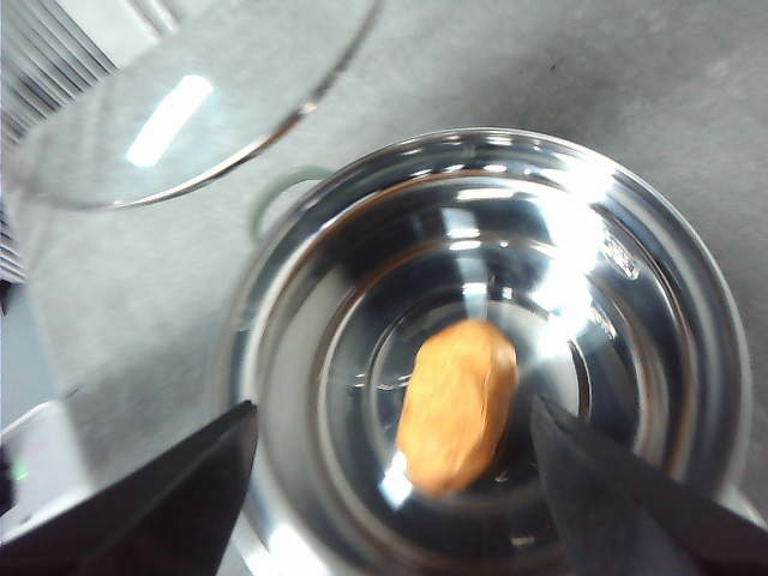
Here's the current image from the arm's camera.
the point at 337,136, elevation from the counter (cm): 0.0
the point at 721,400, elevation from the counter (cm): 13.3
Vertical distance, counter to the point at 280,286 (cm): 11.7
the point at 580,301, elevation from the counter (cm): 6.0
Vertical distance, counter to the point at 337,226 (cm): 11.8
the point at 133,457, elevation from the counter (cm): 0.0
